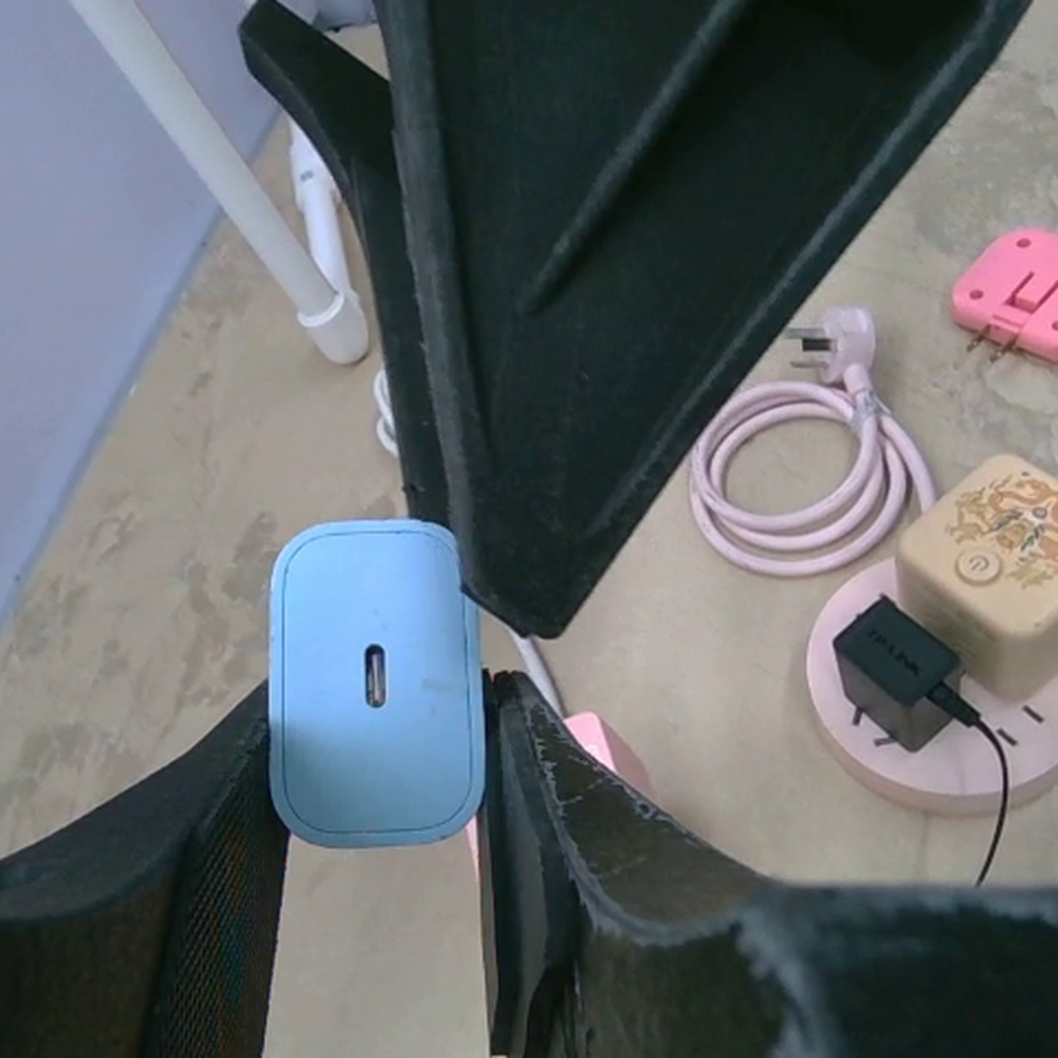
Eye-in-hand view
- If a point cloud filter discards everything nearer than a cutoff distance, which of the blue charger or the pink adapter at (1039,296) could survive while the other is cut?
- The pink adapter
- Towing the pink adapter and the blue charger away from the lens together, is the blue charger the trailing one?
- Yes
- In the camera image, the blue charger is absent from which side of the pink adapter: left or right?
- Right
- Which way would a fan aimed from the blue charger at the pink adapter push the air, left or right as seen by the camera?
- Right
